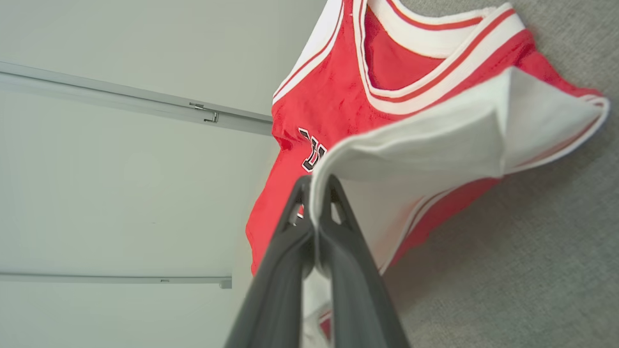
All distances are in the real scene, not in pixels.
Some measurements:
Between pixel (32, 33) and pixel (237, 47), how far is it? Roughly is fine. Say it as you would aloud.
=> Three hundred eighty-three millimetres.
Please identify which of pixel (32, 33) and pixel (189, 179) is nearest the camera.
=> Pixel (32, 33).
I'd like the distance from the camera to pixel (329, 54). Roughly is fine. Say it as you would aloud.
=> Three hundred millimetres.
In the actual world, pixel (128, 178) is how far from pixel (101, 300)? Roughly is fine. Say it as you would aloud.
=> Five hundred seventy-one millimetres.
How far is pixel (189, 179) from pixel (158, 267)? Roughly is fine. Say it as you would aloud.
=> Four hundred fifty-three millimetres.
